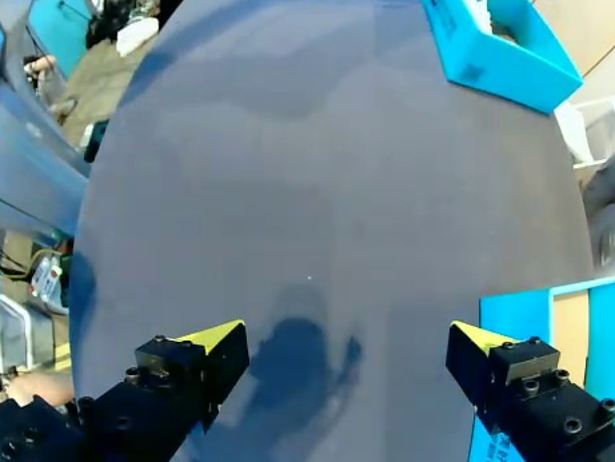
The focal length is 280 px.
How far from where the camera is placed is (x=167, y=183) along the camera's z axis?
14.96 inches

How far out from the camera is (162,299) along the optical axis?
0.339 metres

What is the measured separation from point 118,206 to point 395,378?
0.473 metres

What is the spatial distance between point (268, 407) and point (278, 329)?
0.108 meters

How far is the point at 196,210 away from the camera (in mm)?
370

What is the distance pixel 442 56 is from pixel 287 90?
1.101 ft

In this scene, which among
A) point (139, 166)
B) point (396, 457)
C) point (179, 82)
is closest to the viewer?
point (396, 457)

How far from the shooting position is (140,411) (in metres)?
0.052

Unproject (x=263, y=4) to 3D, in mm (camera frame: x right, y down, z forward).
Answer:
(-126, -522, 496)

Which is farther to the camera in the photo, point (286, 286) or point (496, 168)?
point (496, 168)

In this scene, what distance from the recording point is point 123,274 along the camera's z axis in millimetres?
345

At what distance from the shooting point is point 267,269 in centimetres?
35.2

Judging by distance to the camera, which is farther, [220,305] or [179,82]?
[179,82]

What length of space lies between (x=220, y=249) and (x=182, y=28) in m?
0.529

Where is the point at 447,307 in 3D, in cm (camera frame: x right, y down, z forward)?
(18.8, 10.7, 33.9)

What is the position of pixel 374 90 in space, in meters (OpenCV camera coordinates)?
(0.107, -0.241, 0.427)

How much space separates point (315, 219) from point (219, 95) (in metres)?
0.272

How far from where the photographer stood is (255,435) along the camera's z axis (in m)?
0.295

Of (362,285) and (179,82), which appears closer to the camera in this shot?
(362,285)

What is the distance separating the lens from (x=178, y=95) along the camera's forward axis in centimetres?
42.2

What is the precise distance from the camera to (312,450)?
11.43 inches

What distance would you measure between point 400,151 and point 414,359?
0.301 m

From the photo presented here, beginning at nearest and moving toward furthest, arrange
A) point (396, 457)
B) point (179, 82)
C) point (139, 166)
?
point (396, 457)
point (139, 166)
point (179, 82)
